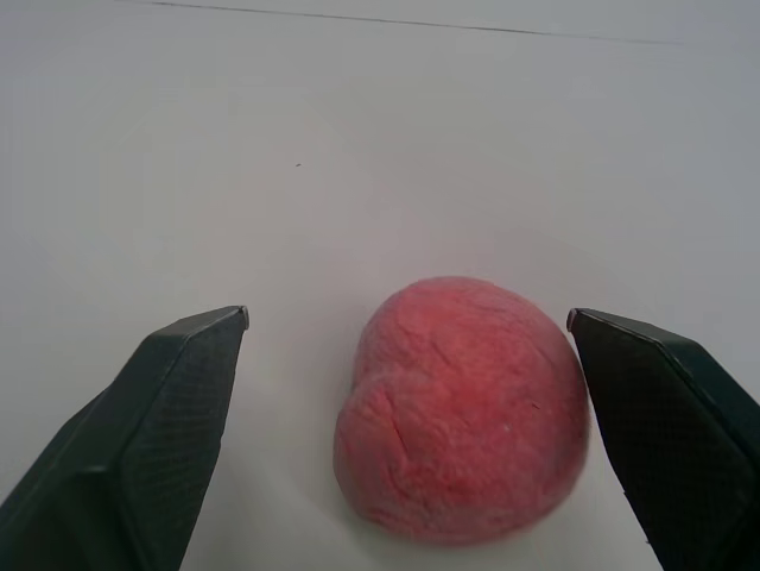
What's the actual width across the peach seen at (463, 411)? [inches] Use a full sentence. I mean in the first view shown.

To grasp the peach seen at (463, 411), the gripper must open about 1.7 inches.

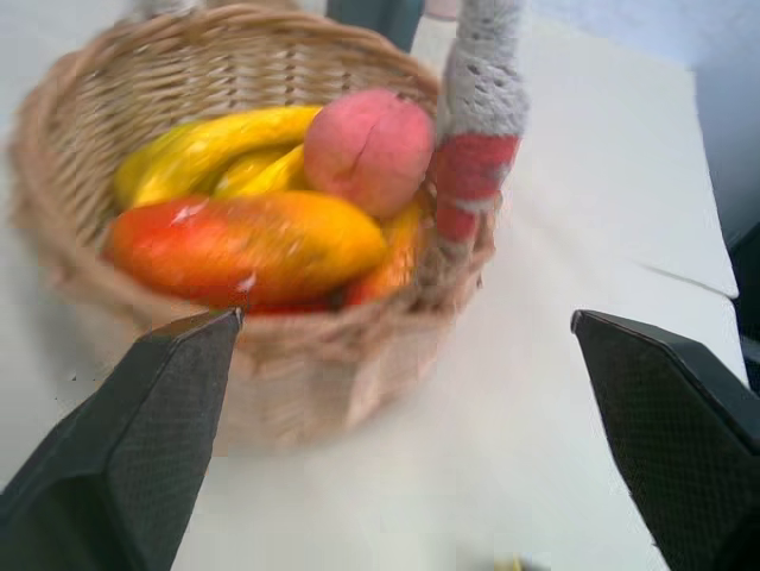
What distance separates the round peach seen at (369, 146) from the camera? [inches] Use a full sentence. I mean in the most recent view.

From the look of it, the round peach seen at (369, 146) is 8.6 inches from the camera.

